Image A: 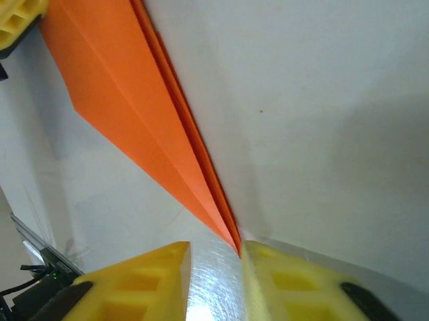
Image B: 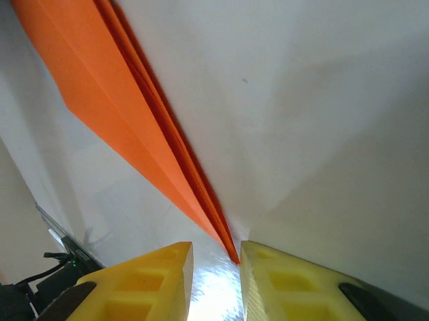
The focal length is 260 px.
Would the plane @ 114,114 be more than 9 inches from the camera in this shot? No.
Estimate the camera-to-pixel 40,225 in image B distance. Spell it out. Twenty-four inches.
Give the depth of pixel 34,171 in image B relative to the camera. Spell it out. Sixteen inches.
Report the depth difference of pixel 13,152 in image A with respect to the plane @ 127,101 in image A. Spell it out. Eight inches.
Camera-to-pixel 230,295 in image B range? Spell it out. Five inches.
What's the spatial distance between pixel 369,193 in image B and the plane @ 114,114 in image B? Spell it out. Four inches.
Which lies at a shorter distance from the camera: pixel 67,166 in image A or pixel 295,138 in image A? Pixel 295,138 in image A.
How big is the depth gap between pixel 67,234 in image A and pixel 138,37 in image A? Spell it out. Eight inches.
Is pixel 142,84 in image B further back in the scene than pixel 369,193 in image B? Yes.
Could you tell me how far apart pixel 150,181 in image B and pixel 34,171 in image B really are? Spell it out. Fourteen inches.
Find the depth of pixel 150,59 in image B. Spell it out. Three inches.
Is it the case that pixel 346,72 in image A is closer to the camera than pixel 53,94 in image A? Yes.
